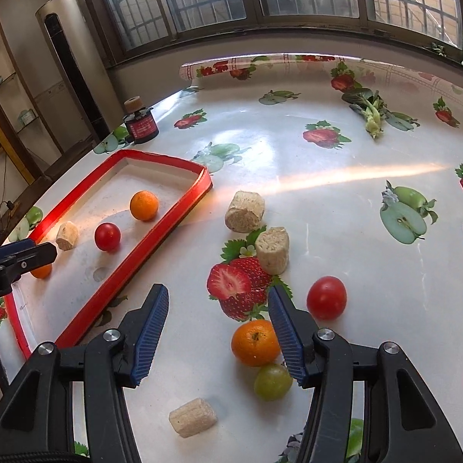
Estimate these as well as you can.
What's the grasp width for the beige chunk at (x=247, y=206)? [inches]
Approx. 1.3 inches

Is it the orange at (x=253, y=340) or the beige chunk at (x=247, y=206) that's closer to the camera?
The orange

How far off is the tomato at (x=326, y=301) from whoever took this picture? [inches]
Approx. 5.8 inches

